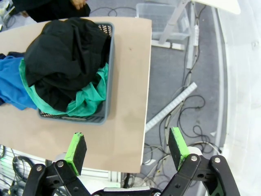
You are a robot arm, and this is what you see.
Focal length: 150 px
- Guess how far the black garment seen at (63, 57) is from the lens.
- 29 centimeters
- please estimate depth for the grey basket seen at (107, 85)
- 40 centimeters
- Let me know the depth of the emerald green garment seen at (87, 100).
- 43 centimeters
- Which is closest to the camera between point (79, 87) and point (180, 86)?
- point (79, 87)
